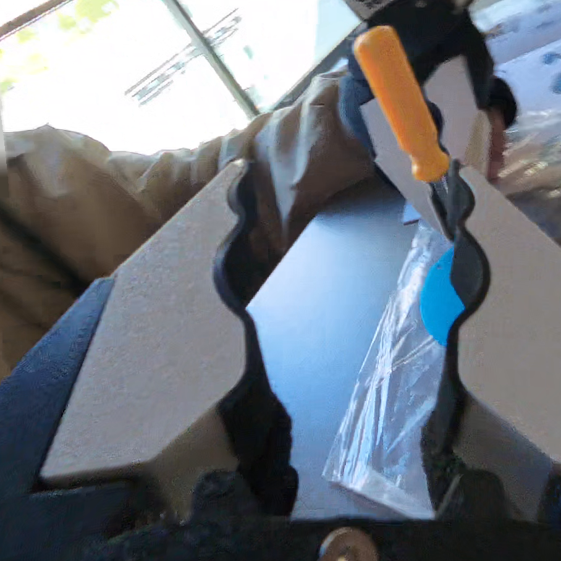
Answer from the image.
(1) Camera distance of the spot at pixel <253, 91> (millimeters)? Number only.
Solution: 2316
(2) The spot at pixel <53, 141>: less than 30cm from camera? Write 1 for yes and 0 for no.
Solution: 0
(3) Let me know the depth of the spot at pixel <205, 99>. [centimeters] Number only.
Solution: 219
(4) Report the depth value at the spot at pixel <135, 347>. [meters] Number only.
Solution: 0.08
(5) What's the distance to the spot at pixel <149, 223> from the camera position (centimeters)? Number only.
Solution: 55
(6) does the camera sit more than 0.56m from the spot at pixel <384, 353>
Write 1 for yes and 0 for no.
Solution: 0
